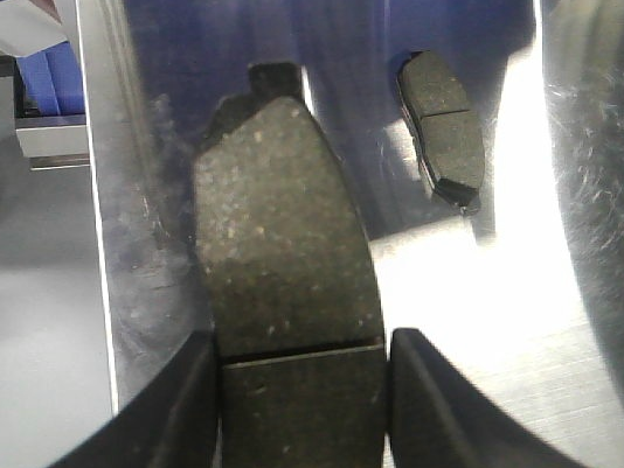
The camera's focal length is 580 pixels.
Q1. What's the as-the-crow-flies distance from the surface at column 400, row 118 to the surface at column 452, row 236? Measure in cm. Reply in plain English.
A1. ~8.4 centimeters

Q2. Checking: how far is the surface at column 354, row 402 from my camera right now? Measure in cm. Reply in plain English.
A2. Its depth is about 11.6 centimeters.

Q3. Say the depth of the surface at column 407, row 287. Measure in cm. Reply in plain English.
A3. It's roughly 30.9 centimeters from the lens.

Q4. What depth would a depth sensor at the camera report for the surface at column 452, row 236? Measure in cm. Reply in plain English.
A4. That's 32.6 centimeters.

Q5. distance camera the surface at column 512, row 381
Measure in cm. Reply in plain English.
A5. Roughly 29.4 centimeters.

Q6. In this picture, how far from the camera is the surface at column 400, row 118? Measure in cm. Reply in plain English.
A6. It's about 35.9 centimeters away.

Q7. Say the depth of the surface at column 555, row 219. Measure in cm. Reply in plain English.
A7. The surface at column 555, row 219 sits about 33.7 centimeters away.

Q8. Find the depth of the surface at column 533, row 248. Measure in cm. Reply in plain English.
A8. That's 32.7 centimeters.

